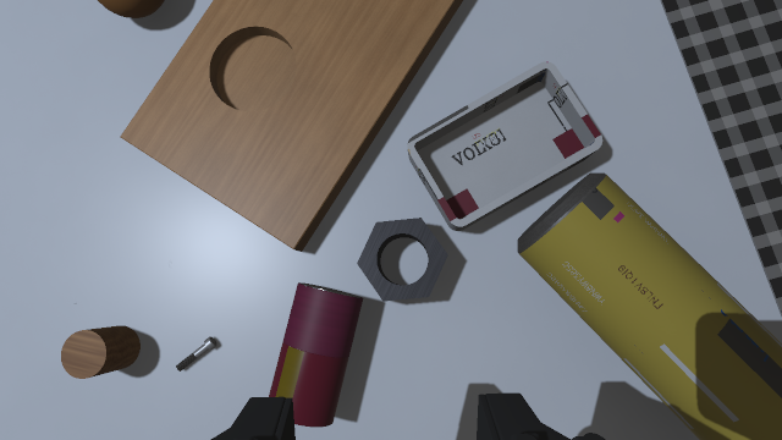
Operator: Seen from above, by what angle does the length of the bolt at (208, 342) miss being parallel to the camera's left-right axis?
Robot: 38°
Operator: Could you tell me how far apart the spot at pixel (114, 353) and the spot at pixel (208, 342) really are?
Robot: 1.7in
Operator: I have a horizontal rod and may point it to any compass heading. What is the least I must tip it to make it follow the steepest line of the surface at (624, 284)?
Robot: 19°
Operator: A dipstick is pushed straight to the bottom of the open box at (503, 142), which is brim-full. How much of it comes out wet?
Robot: 0.7in
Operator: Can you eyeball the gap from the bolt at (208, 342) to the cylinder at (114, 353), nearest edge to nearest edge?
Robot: 0.9in
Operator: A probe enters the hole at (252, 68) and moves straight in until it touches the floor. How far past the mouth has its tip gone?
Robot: 0.4in
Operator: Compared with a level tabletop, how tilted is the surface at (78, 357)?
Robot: 0°
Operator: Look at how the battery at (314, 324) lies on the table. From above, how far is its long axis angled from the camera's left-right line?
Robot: 76°
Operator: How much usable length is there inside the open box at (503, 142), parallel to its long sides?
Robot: 3.0in
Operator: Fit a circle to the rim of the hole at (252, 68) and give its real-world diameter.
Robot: 1.9in
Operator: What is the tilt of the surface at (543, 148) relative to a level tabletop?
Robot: 0°
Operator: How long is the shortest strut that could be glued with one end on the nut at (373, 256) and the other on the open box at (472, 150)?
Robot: 0.4in
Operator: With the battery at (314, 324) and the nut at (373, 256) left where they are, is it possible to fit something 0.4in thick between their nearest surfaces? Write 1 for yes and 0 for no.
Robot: 0
